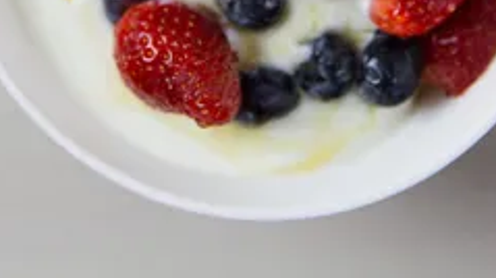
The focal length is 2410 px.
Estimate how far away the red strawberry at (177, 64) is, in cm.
50.7
